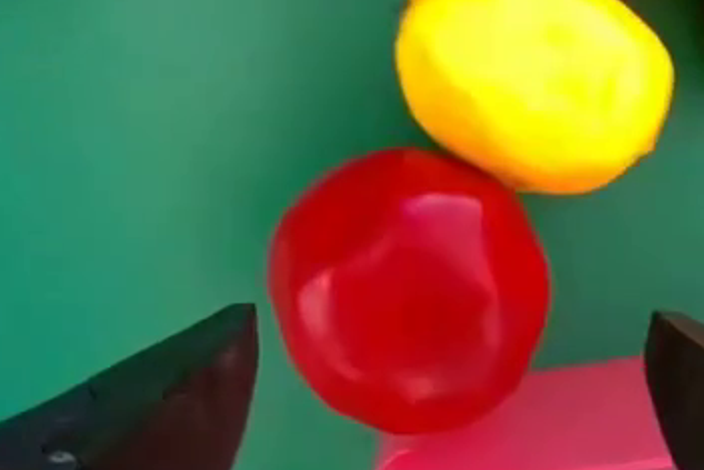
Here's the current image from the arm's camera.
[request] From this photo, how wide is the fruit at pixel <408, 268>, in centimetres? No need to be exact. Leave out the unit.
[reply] 6
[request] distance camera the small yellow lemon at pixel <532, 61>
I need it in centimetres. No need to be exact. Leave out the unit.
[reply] 14
